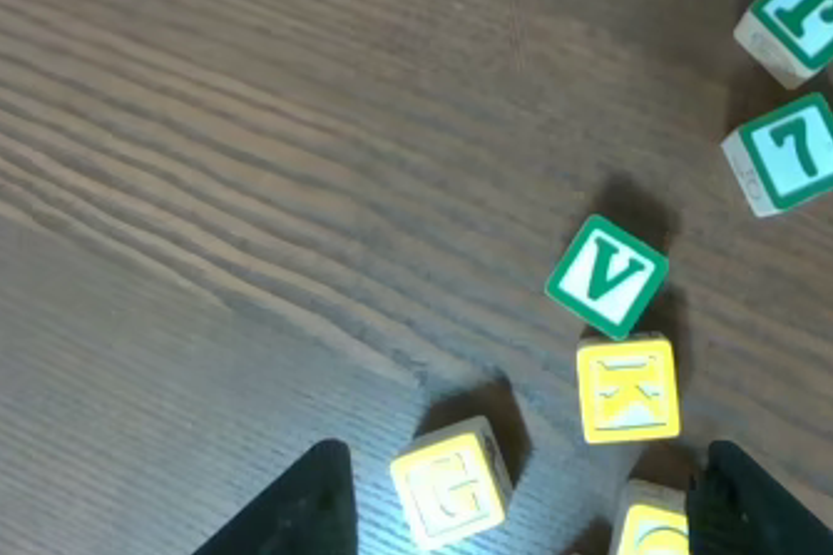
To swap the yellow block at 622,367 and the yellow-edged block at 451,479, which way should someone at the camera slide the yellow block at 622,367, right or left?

left

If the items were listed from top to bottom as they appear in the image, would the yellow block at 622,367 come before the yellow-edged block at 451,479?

yes

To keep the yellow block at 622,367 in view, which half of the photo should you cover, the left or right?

left

